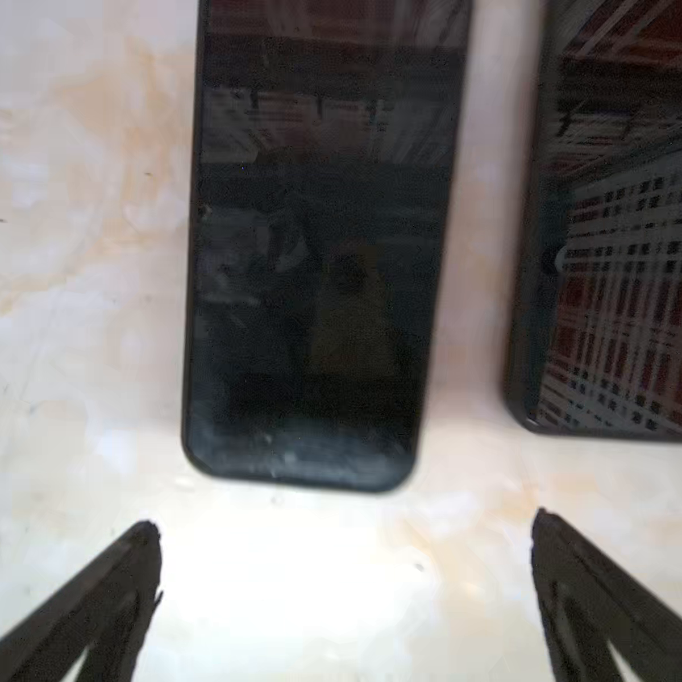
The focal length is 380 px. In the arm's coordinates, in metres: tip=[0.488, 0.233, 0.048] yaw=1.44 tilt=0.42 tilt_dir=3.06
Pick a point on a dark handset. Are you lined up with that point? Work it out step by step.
Dark handset: at (300, 237)
Spot straight below the gripper: (343, 487)
Gap right in the image ≈ -0.012 m
Gap up in the image ≈ 0.076 m
Image right, in the arm's axes = (cos(yaw), sin(yaw)) = (cos(1.44), sin(1.44)) = (0.130, 0.991)
Image up, in the arm's axes = (-sin(yaw), cos(yaw)) = (-0.991, 0.130)
Move = gap right * image right + gap up * image up = -0.012 * (0.130, 0.991) + 0.076 * (-0.991, 0.130) = (-0.077, -0.002) m
New position = tip + move = (0.488, 0.233) + (-0.077, -0.002) = (0.411, 0.231) m
Distance to move = sqrt((-0.077)^2 + (-0.002)^2) = 0.077 m
Lined up (within 0.02 m)? 0.077 >= 0.02, so no
